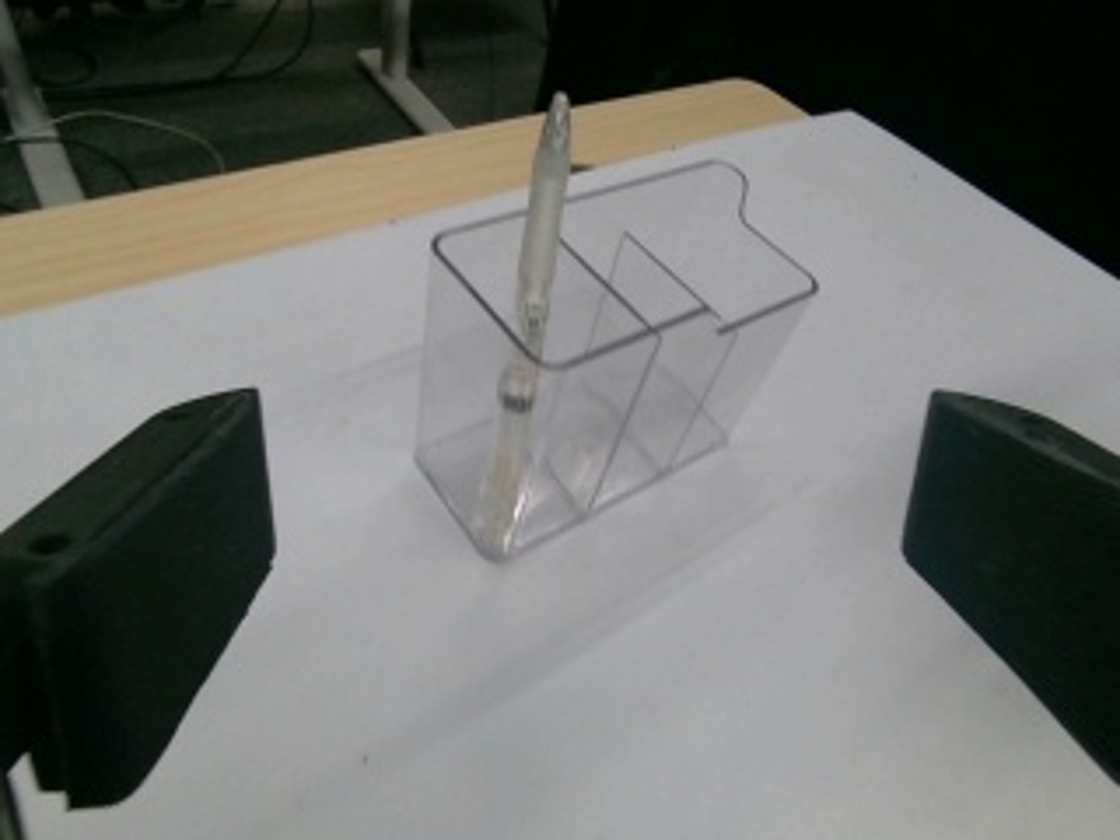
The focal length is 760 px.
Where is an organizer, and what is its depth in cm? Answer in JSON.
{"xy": [558, 428], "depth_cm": 22.4}
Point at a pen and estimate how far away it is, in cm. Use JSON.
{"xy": [505, 498], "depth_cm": 25.0}
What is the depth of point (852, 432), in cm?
34.7
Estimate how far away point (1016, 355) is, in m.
0.407
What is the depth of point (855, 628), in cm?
28.0
